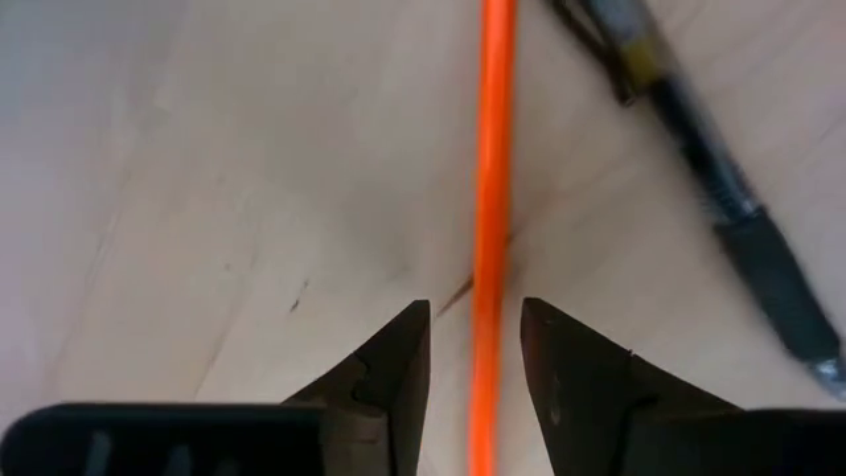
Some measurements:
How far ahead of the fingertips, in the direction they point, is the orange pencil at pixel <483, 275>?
Estimated 7 mm.
